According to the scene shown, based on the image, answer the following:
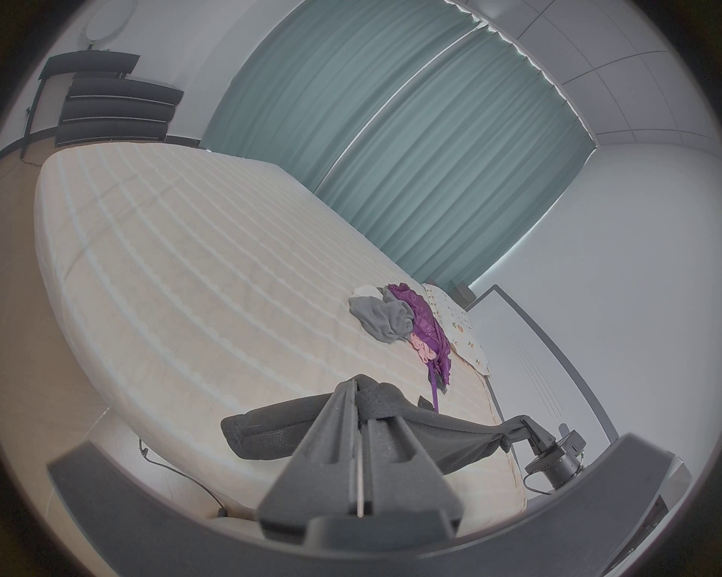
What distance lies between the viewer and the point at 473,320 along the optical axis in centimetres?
137.9

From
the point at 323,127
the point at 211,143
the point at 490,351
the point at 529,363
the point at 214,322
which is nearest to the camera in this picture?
the point at 214,322

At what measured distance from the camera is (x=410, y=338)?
2.292 ft

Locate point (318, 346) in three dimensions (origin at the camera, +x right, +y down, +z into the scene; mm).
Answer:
(-91, 126, 410)

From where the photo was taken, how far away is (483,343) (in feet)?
3.820

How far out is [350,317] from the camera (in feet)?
1.856

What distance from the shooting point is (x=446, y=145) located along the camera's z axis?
51.27 inches

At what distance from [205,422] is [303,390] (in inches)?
6.62

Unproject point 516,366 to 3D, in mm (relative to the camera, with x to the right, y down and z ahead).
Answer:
(866, 435, 855)

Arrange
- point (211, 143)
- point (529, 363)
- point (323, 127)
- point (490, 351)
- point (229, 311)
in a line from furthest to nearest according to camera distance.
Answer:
1. point (211, 143)
2. point (323, 127)
3. point (490, 351)
4. point (529, 363)
5. point (229, 311)

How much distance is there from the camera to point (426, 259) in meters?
1.755

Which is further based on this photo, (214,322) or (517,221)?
(517,221)

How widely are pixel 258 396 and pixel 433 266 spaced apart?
1777 millimetres

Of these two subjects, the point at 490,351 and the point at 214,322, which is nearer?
the point at 214,322

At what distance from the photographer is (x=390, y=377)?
494mm

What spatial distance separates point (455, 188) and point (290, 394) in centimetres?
179.8

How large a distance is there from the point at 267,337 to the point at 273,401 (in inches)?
4.70

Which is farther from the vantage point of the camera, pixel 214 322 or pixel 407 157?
pixel 407 157

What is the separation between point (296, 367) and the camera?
1.110 feet

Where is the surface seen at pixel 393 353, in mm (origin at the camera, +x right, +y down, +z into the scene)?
(105, 202, 586)

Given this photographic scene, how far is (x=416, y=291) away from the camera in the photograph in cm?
130.2

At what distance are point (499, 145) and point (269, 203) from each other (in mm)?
1860

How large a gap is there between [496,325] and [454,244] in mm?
820
